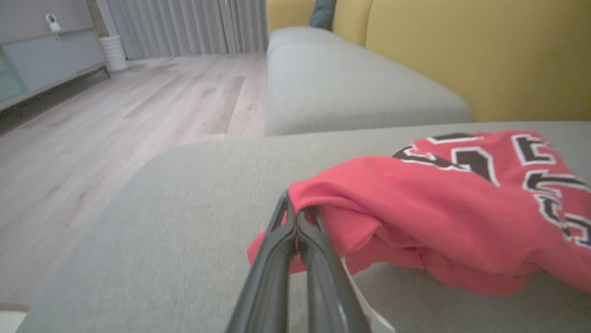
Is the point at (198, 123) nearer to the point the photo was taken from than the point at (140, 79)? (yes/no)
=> yes
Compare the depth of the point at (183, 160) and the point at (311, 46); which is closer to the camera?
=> the point at (183, 160)
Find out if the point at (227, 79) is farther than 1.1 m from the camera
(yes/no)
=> yes
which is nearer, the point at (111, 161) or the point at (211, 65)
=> the point at (111, 161)
